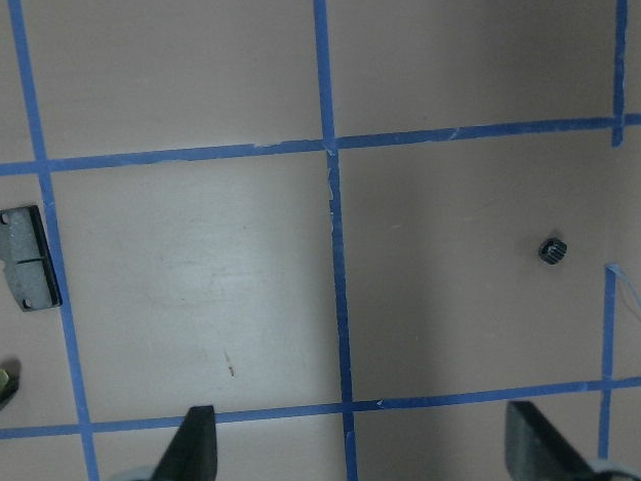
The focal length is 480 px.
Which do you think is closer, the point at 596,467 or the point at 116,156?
the point at 116,156

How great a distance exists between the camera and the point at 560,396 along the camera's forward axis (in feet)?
1.449

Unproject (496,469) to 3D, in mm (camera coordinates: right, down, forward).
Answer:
(169, 219, 453)

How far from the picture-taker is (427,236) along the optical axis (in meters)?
0.413

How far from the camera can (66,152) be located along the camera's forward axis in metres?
0.394

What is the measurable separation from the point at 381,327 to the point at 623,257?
22.2cm

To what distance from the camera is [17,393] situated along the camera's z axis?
428 millimetres

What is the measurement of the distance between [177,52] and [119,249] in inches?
6.74

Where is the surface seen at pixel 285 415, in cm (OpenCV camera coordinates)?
(-3.2, 16.2, 43.9)

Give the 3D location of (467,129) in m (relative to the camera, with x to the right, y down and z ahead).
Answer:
(0.123, -0.093, 0.398)

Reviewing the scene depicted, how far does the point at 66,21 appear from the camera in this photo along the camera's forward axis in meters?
0.377

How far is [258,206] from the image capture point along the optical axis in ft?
1.330

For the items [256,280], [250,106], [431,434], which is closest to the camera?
[250,106]

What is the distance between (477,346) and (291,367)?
6.68 inches

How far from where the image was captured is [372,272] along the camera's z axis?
41.7 cm

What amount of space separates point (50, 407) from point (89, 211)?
186 mm

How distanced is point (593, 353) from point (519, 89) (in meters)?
0.247

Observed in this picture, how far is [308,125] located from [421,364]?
23.5 cm

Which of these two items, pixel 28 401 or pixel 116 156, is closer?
pixel 116 156

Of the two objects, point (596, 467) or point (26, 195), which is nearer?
point (26, 195)

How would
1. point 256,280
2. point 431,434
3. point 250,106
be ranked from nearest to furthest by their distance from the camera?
point 250,106 < point 256,280 < point 431,434

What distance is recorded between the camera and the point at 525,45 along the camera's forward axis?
15.26 inches

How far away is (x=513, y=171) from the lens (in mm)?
405
